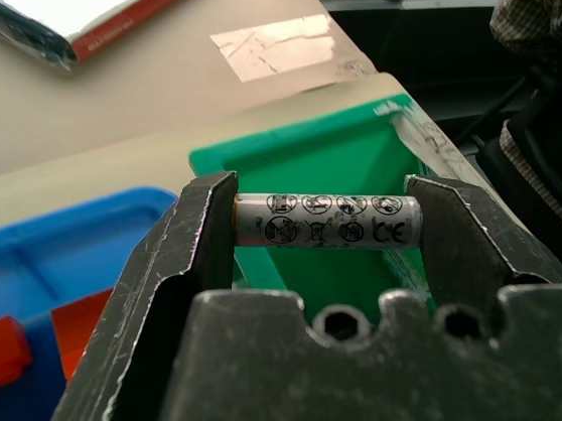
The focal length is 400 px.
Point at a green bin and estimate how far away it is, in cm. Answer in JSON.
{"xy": [309, 154], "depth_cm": 19.3}
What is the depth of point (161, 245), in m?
0.066
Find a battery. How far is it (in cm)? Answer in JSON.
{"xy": [326, 220], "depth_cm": 9.9}
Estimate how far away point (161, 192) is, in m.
0.171
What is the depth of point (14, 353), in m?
0.158
